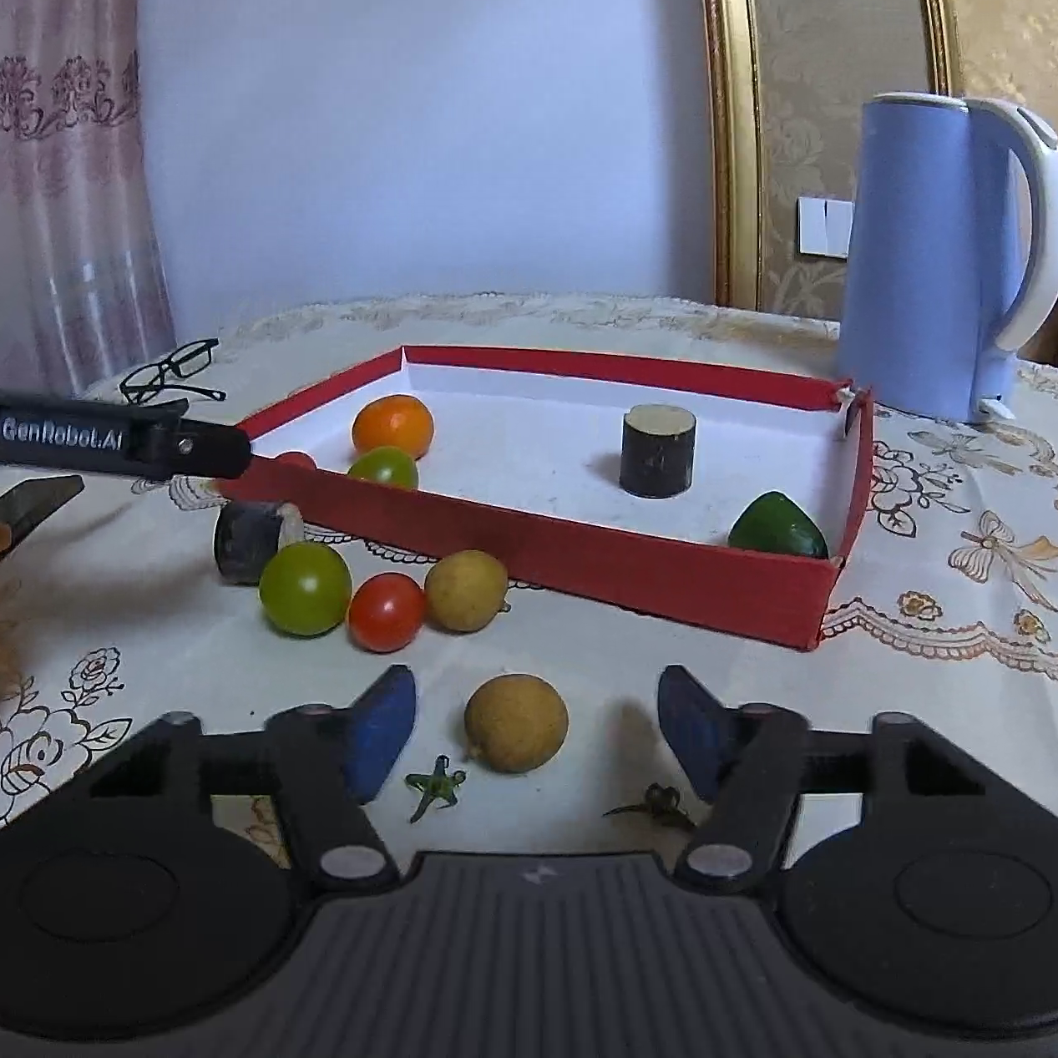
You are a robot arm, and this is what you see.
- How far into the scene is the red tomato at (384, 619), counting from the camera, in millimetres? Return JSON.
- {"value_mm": 201}
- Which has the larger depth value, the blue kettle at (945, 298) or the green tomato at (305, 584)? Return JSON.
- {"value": "blue kettle"}
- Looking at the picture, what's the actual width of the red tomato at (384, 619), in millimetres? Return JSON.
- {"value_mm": 25}
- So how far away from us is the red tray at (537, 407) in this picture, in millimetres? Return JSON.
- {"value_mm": 396}
